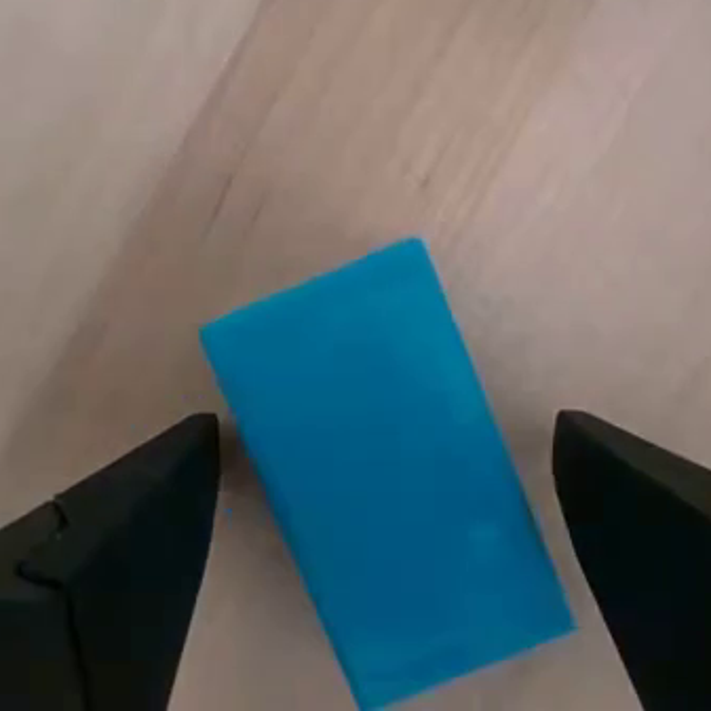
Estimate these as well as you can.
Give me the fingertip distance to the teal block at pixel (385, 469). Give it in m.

0.012 m

